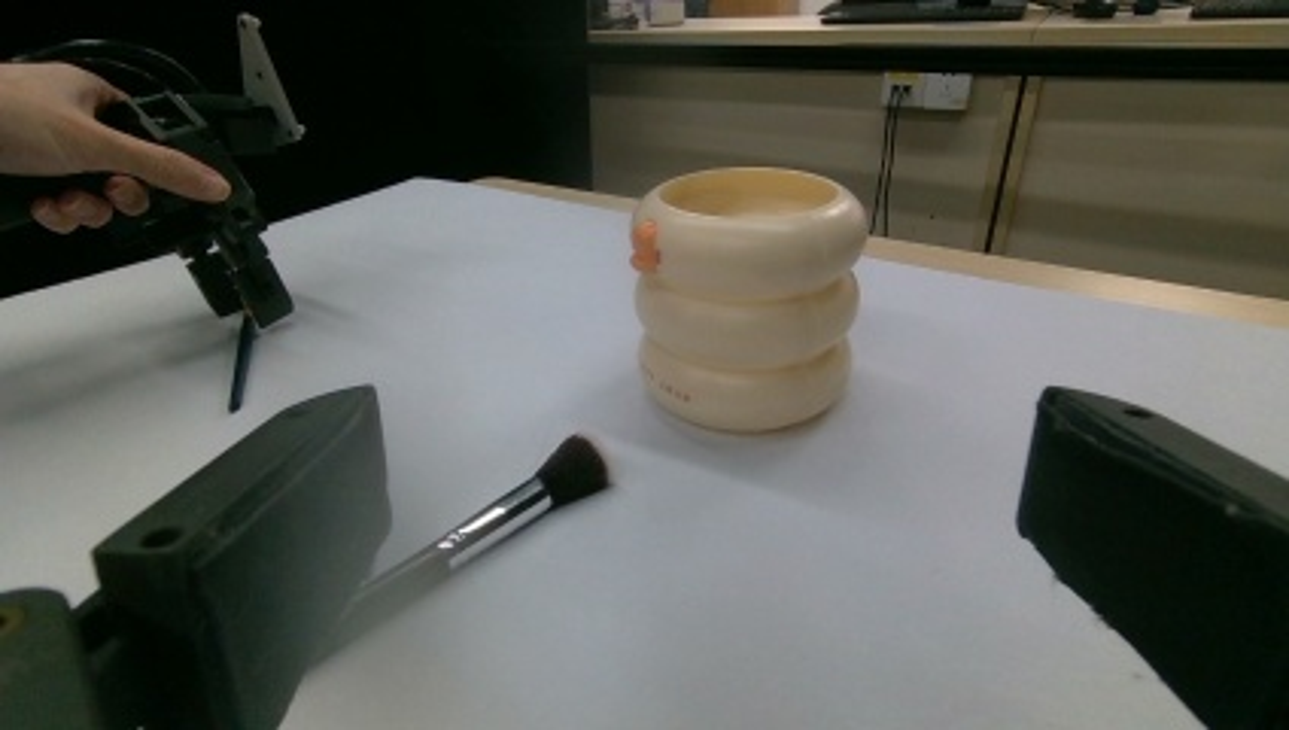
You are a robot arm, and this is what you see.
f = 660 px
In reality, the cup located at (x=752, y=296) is 9.5 centimeters wide.
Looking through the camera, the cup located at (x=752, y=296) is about 26.1 centimeters away.
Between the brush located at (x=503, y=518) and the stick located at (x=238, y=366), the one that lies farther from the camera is the stick.
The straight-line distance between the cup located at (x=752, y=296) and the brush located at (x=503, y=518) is 12.8 centimeters.
